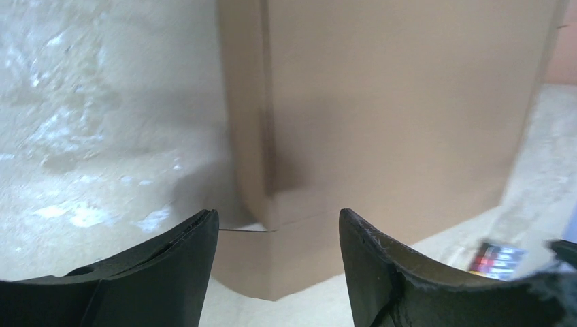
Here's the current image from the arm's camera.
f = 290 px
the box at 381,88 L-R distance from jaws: right 63mm
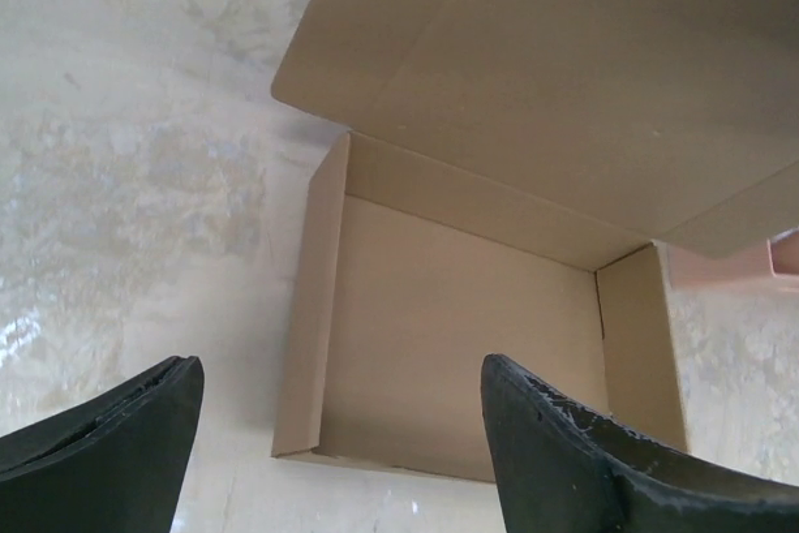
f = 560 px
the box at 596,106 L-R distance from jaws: right 132mm
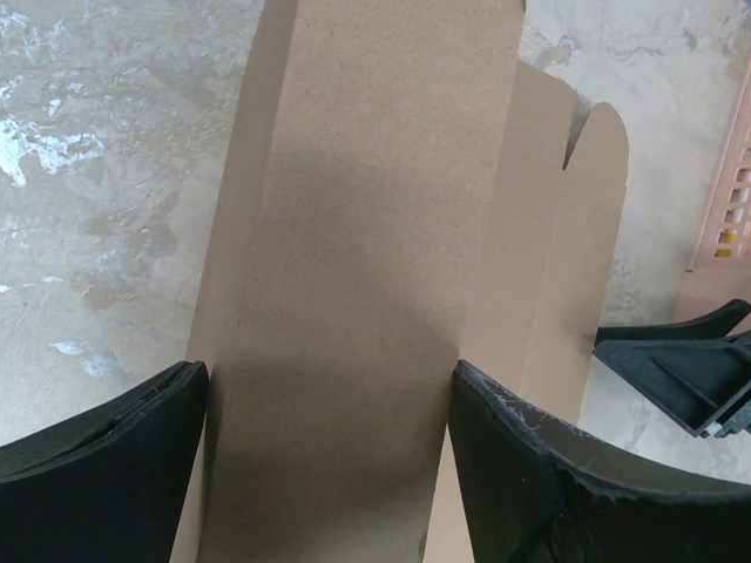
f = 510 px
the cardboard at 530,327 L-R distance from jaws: right 146mm
